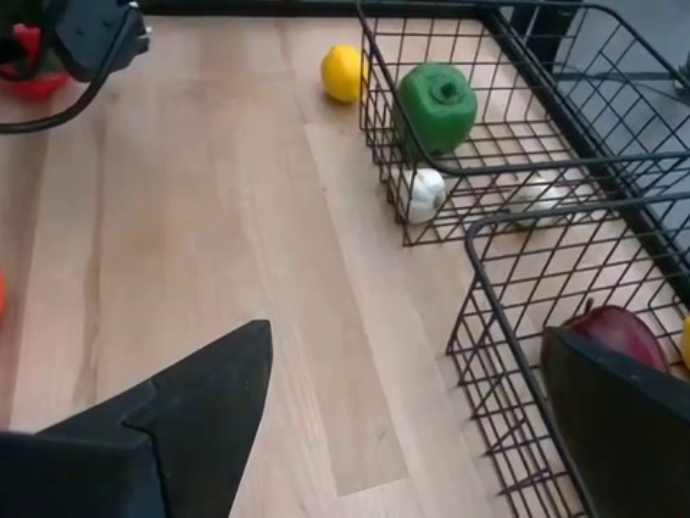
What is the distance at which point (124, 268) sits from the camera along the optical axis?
364 mm

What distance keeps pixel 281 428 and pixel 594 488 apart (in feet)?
0.828

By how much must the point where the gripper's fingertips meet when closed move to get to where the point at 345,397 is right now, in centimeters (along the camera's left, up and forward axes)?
(1.5, -7.8, 21.7)

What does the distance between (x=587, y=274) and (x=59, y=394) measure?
429 mm

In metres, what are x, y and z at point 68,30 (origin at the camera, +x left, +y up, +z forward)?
(0.186, 0.153, 0.321)

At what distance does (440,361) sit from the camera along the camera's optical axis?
350 millimetres

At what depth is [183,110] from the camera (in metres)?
0.476

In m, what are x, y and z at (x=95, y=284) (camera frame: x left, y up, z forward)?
(0.185, -0.019, 0.354)

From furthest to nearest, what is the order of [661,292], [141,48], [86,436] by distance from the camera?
1. [661,292]
2. [141,48]
3. [86,436]

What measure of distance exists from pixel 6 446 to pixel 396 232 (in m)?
0.390

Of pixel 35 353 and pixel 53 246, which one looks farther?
pixel 53 246

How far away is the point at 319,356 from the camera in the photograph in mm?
341

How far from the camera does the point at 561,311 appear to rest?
390mm

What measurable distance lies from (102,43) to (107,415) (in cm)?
34.7

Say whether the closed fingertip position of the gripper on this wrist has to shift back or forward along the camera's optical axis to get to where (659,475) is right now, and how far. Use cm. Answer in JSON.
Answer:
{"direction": "back", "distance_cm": 4.1}

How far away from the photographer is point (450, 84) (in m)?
0.430

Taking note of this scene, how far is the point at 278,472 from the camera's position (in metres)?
0.293

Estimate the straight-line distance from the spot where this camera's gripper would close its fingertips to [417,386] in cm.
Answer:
24.3

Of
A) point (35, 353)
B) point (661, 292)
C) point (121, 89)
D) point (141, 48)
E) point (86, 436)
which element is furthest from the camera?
point (121, 89)

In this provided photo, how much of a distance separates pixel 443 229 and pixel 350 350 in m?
0.152

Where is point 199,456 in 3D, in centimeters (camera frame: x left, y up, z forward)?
(2.2, -3.0, 7.1)

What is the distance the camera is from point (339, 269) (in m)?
0.387

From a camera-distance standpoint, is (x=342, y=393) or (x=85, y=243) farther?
(x=85, y=243)

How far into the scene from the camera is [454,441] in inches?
12.46

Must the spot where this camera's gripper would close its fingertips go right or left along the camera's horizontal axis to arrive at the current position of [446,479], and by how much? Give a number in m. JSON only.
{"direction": "right", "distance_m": 0.051}

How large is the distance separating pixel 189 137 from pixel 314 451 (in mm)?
313
